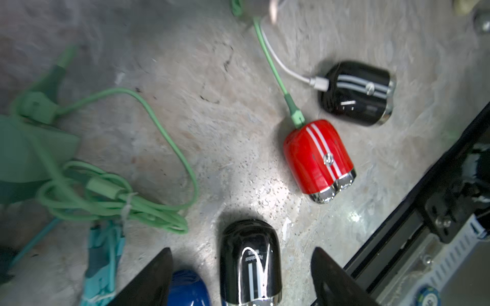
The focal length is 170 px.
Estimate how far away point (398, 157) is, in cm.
21.3
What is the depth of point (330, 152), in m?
0.155
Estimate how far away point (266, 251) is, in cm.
14.5
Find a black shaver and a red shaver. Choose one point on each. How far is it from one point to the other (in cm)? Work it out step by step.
Black shaver: pixel (250, 282), depth ≈ 14.0 cm
Red shaver: pixel (315, 152), depth ≈ 15.4 cm
Gap in the image plane ≈ 11.5 cm
Depth gap = 15.4 - 14.0 = 1.4 cm
Straight-line distance = sqrt(gap in the image plane^2 + depth gap^2) = sqrt(11.5^2 + 1.4^2) = 11.6 cm
